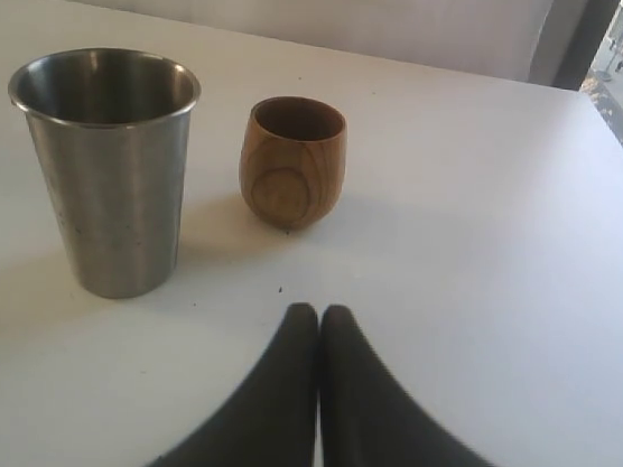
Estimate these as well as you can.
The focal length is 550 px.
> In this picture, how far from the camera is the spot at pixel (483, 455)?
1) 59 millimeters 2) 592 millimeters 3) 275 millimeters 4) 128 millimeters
3) 275 millimeters
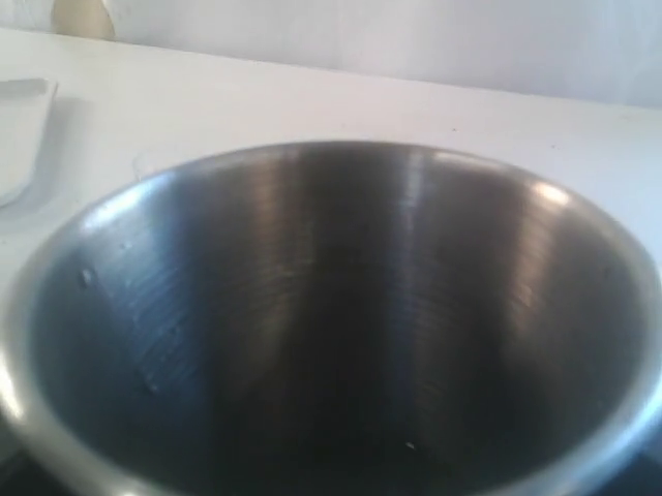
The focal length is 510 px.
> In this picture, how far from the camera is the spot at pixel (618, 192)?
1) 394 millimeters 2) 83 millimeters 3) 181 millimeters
1) 394 millimeters
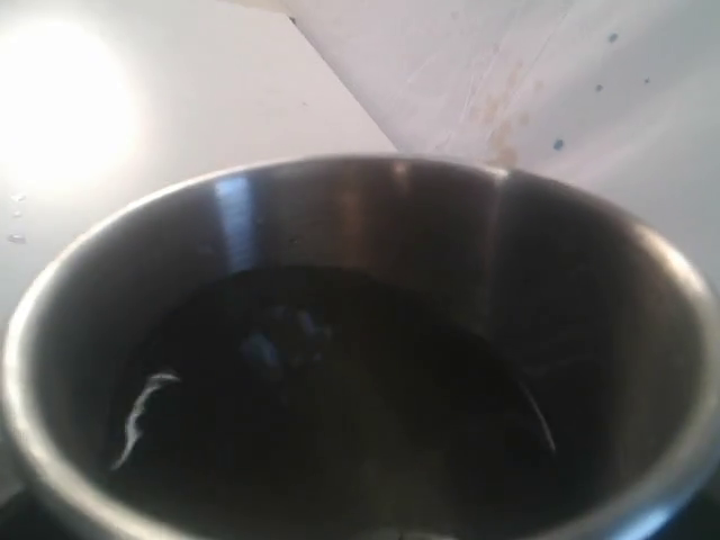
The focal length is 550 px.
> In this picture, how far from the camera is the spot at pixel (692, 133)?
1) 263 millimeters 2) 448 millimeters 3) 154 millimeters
2) 448 millimeters
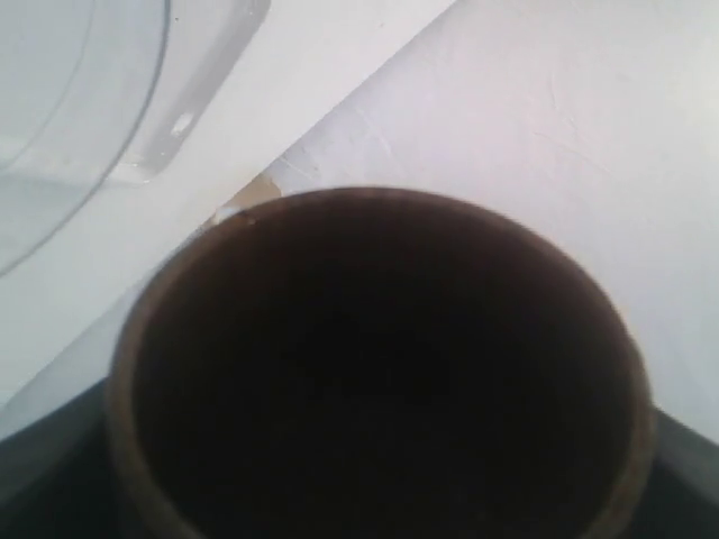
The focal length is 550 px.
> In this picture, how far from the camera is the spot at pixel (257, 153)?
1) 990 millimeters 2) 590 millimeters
2) 590 millimeters
